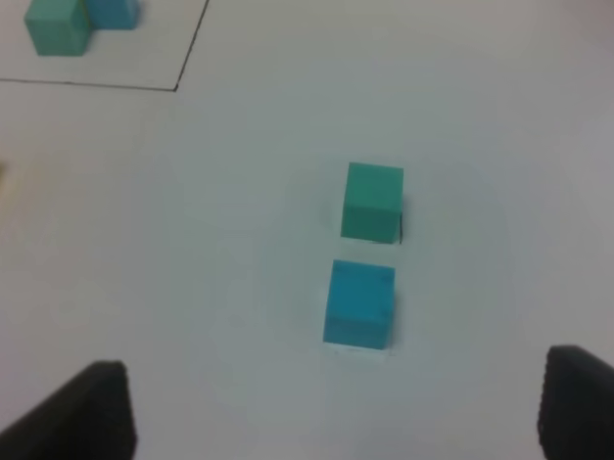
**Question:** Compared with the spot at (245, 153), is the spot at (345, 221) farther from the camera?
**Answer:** nope

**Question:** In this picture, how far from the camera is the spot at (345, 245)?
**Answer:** 16.7 in

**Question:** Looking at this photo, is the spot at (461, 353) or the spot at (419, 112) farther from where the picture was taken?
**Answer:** the spot at (419, 112)

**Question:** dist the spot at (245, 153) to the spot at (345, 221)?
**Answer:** 4.5 in

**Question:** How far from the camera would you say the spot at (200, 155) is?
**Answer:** 18.7 in

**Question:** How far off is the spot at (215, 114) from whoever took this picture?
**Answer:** 19.8 in

